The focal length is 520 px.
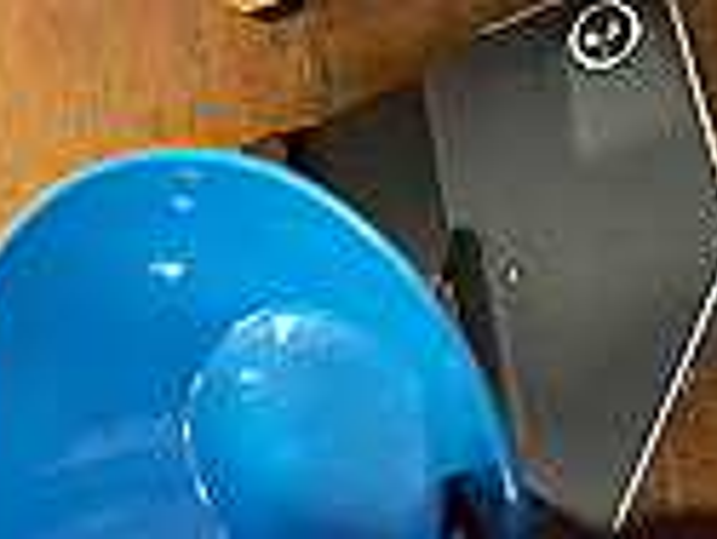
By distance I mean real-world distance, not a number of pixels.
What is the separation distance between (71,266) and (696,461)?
74.1 centimetres

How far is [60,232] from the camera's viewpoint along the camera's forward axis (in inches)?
6.09

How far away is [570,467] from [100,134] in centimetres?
124.1

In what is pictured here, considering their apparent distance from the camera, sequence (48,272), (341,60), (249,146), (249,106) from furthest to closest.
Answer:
1. (249,106)
2. (341,60)
3. (249,146)
4. (48,272)

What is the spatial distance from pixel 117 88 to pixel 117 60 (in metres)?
0.063

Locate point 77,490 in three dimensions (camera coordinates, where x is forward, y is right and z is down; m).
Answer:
(0.175, -0.090, 0.071)

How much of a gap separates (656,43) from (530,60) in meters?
0.103

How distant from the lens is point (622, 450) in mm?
398

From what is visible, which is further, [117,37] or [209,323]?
[117,37]

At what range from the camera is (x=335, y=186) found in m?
0.621

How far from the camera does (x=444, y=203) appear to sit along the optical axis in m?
0.496

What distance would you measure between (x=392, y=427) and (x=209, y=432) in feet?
0.234

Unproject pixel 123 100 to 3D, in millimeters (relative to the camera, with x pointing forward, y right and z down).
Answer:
(1207, -524, -381)

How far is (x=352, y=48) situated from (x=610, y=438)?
72.5 cm

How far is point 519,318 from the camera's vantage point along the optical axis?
451 millimetres

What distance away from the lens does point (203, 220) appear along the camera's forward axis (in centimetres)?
15.6

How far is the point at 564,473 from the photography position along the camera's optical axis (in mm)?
426

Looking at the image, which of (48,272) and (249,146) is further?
(249,146)

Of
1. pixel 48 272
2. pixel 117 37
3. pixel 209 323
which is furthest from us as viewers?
pixel 117 37

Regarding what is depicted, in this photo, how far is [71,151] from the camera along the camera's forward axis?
4.363ft

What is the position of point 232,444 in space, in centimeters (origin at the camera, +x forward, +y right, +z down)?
(18.6, -4.4, 6.2)

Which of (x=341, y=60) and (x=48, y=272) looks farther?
(x=341, y=60)

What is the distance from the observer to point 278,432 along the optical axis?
0.589 ft
